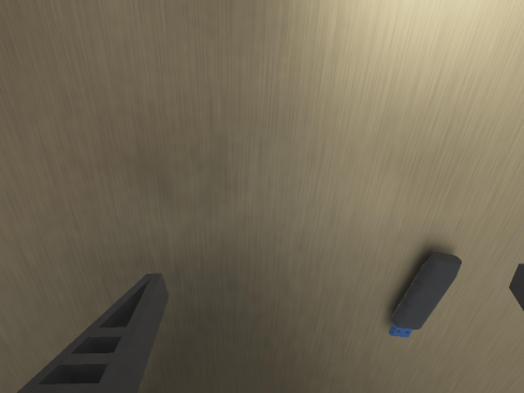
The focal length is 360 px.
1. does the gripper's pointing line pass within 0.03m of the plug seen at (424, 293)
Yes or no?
No.
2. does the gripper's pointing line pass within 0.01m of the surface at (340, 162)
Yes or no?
No.
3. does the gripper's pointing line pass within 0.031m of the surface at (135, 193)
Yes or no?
No.
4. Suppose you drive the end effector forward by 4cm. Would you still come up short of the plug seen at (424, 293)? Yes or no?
No.
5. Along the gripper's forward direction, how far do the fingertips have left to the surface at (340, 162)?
Approx. 2cm.
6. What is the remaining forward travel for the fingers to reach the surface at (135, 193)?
Approx. 2cm.
